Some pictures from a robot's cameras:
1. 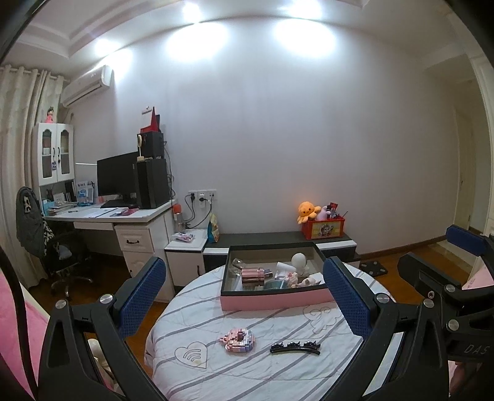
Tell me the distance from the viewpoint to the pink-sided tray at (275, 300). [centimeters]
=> 37 centimeters.
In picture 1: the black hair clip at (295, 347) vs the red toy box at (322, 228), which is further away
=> The red toy box.
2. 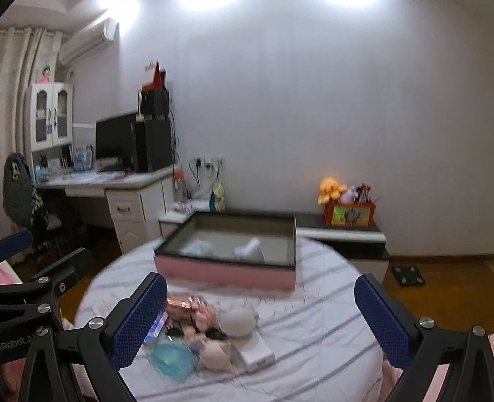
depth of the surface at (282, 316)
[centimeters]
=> 32 centimeters.
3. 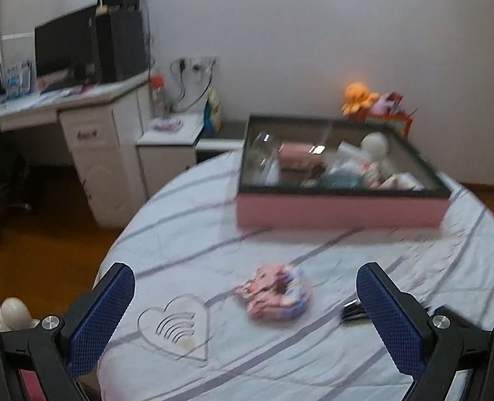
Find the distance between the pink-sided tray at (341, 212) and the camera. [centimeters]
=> 29 centimeters.
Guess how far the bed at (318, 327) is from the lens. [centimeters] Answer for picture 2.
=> 29 centimeters.
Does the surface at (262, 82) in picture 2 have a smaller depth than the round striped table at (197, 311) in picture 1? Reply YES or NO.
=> NO.
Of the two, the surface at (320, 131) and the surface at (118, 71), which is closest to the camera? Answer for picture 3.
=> The surface at (320, 131).
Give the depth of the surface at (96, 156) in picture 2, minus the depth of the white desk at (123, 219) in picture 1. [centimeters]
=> 54 centimeters.
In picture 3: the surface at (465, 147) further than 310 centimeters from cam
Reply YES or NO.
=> NO.
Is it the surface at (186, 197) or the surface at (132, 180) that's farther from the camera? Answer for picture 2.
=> The surface at (186, 197).
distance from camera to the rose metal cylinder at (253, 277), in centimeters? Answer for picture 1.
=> 40 centimeters.
